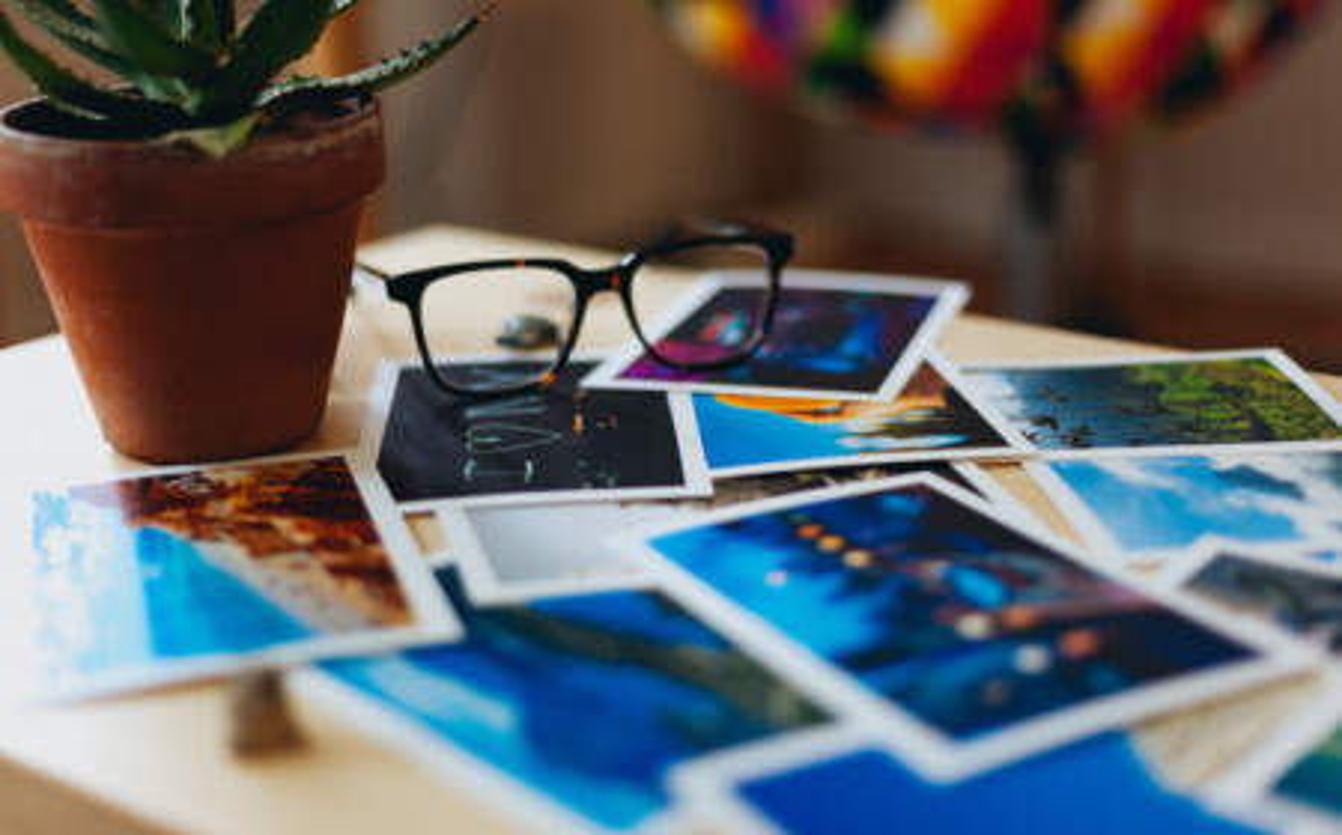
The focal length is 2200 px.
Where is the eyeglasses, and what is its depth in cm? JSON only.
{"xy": [568, 293], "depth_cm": 82.4}
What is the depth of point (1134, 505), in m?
0.621
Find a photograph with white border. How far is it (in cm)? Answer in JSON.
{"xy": [917, 663], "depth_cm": 54.0}
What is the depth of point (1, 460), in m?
0.663
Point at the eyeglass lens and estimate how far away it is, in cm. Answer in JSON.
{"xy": [499, 320], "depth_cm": 79.0}
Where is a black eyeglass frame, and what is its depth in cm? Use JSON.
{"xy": [600, 284], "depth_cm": 71.9}
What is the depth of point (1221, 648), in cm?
54.5
